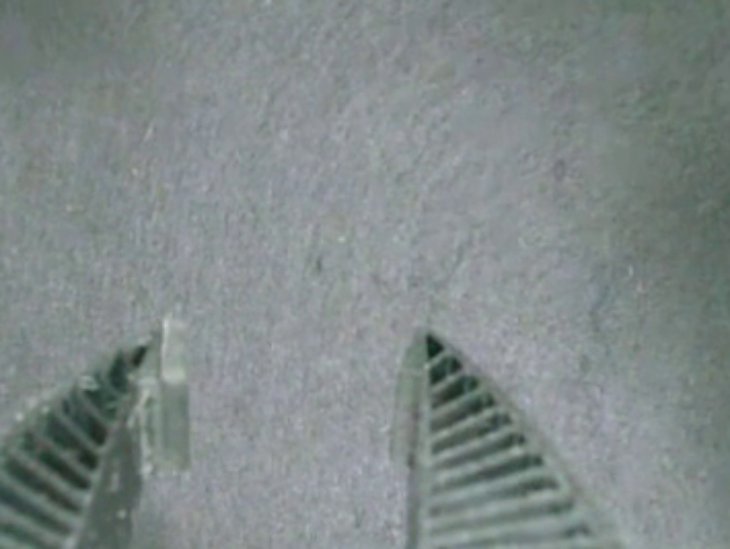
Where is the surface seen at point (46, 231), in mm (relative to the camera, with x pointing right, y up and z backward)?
(-69, 9, -195)

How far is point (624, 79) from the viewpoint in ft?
0.65

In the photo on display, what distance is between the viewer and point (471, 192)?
20.1cm

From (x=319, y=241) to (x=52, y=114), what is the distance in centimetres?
6.3

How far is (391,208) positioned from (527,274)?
0.107 feet

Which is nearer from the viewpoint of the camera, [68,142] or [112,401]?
[112,401]

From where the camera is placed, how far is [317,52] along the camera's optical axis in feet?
0.63

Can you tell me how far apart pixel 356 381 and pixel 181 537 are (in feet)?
0.17

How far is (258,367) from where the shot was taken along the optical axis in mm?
206

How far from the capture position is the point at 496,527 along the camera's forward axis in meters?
0.10

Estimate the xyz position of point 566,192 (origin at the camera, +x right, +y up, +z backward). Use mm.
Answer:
(42, 17, -203)

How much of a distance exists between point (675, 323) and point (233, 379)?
9.6 cm

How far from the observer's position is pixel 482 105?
0.20m

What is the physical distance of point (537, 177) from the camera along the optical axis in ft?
0.66

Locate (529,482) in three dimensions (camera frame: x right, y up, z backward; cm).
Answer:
(1.8, -2.3, -10.5)

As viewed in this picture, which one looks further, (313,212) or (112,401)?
(313,212)

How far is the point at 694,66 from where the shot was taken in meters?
0.20

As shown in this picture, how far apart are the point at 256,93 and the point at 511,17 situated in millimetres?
55

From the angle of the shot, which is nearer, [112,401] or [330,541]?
[112,401]

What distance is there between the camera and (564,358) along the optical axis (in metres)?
0.21

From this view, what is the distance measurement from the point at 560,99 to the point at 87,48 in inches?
3.91
